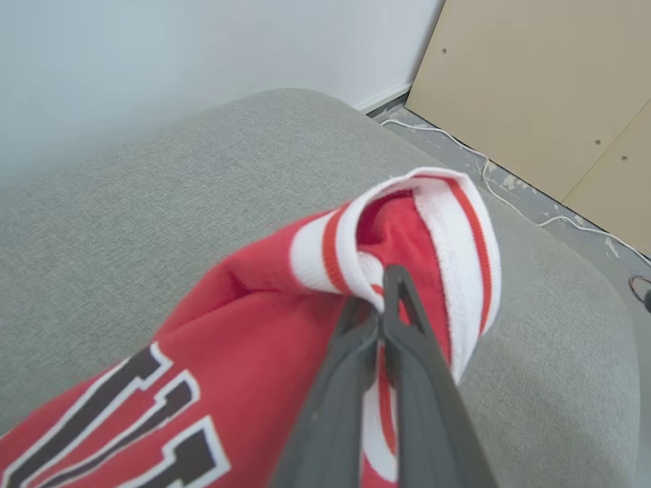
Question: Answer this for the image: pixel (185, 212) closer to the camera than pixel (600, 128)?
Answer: Yes.

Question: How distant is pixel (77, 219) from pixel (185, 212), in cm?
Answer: 7.3

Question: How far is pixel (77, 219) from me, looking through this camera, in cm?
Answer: 29.6

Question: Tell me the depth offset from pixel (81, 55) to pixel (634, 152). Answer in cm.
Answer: 32.9

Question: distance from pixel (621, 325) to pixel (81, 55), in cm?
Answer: 59.9

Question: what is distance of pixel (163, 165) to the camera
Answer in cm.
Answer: 35.4

